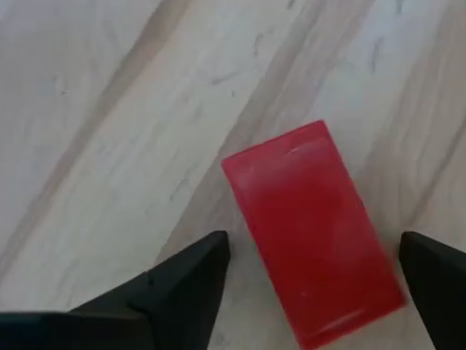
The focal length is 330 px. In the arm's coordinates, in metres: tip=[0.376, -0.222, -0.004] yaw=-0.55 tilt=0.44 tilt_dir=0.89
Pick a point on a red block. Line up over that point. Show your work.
Red block: pixel (312, 233)
Going straight down, the gripper lands at: (312, 242)
Gap right in the image ≈ -0.002 m
Gap up in the image ≈ 0.003 m
Image right, in the arm's axes = (cos(yaw), sin(yaw)) = (cos(-0.55), sin(-0.55)) = (0.853, -0.523)
Image up, in the arm's axes = (-sin(yaw), cos(yaw)) = (0.523, 0.853)
Move = gap right × image right + gap up × image up = -0.002 × (0.853, -0.523) + 0.003 × (0.523, 0.853) = (0.000, 0.004) m
Target = tip + move = (0.376, -0.222) + (0.000, 0.004) = (0.376, -0.218) m
Distance to move = √(0.000² + 0.004²) = 0.004 m
Lined up before moving (within 0.02 m)? 0.004 < 0.02, so yes
